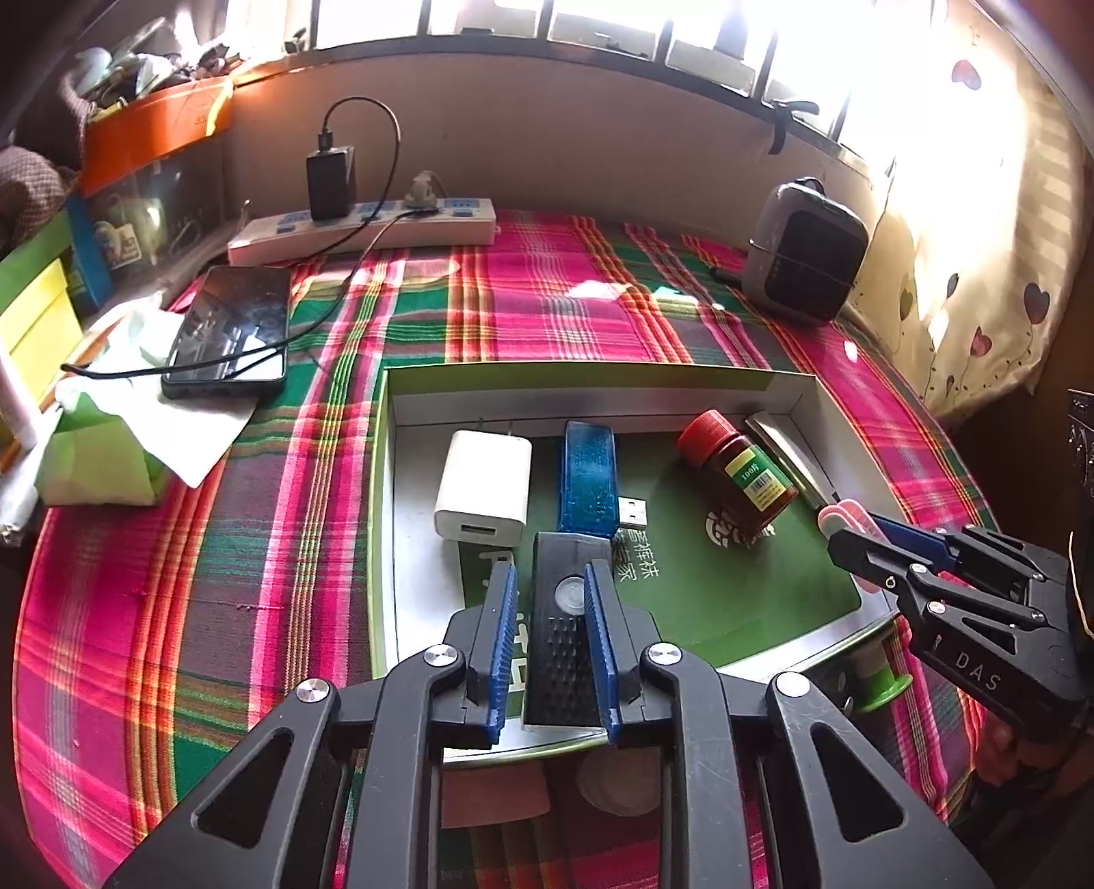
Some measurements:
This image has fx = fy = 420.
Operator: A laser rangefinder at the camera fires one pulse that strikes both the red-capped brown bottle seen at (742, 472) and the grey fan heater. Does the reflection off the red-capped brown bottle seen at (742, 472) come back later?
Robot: no
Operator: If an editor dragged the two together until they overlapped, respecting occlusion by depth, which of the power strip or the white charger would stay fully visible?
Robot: the white charger
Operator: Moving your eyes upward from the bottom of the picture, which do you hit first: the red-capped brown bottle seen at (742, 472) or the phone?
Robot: the red-capped brown bottle
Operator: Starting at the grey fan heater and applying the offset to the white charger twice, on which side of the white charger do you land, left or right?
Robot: left
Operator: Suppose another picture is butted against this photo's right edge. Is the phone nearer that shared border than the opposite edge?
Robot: no
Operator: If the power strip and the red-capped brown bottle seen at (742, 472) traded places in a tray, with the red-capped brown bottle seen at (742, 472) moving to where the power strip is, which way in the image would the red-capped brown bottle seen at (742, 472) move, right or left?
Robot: left
